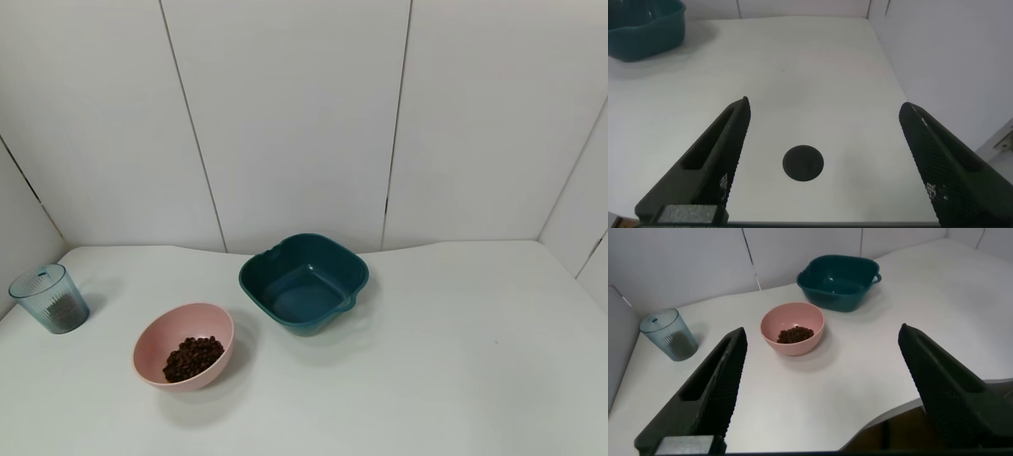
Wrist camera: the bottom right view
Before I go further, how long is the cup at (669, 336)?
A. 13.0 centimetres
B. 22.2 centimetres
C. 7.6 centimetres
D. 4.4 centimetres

A. 13.0 centimetres

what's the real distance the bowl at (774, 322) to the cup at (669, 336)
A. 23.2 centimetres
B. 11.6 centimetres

A. 23.2 centimetres

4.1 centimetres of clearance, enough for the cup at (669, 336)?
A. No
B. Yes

A. No

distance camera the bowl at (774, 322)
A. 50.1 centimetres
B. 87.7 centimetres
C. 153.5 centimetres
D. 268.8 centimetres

A. 50.1 centimetres

